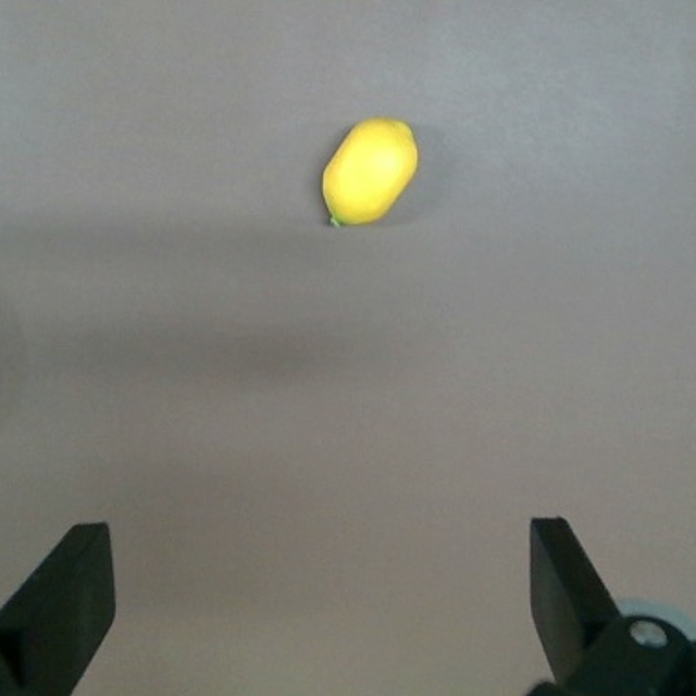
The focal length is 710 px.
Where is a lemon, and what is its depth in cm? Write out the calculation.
Pixel: (371, 168)
Edges: (334, 224), (402, 122)
Apparent size = √((402 − 334)² + (224 − 122)²) = 123 px
True size ≈ 9.3 cm
Depth = focal length × true size ÷ apparent size = 710 × 9.3 ÷ 123 = 53.7 cm
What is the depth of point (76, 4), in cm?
55.6
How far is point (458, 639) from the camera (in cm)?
63.1
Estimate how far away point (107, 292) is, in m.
0.593
